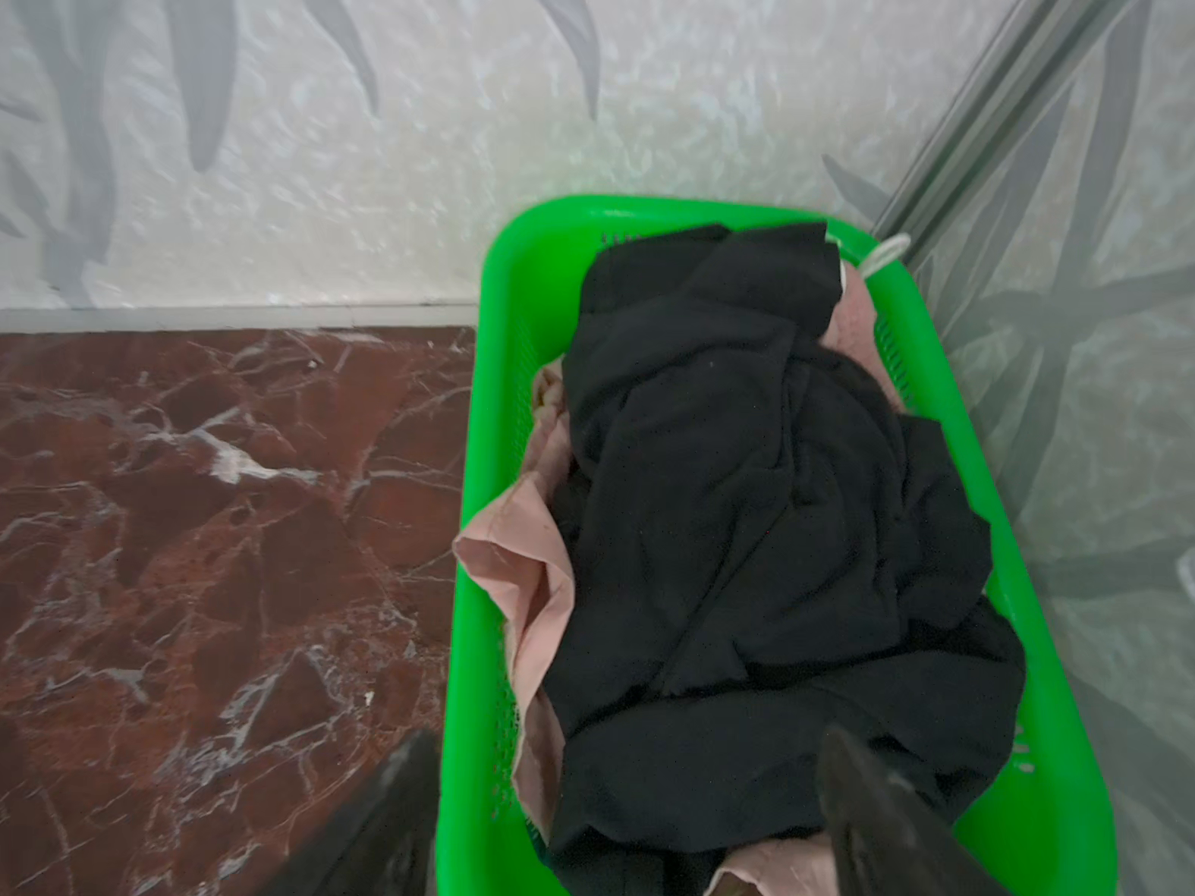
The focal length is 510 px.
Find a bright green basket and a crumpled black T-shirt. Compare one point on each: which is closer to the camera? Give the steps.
Bright green basket: pixel (512, 261), depth ~ 29.6 cm
Crumpled black T-shirt: pixel (765, 513), depth ~ 22.6 cm
Depths: 22.6 < 29.6
Answer: crumpled black T-shirt
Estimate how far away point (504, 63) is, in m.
0.281
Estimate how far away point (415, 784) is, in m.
0.084
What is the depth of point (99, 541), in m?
0.295
